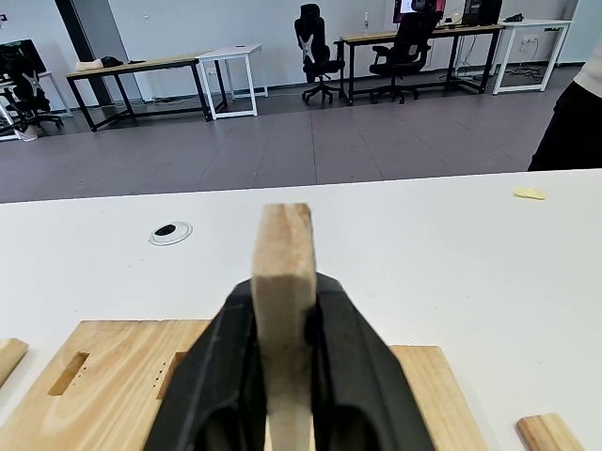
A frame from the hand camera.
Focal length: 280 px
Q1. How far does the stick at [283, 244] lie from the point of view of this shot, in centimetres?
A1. 6.8 cm.

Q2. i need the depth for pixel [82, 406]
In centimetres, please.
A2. 18.5 cm.

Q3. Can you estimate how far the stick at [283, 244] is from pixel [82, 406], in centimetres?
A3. 20.7 cm.

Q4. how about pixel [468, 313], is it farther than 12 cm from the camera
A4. Yes.

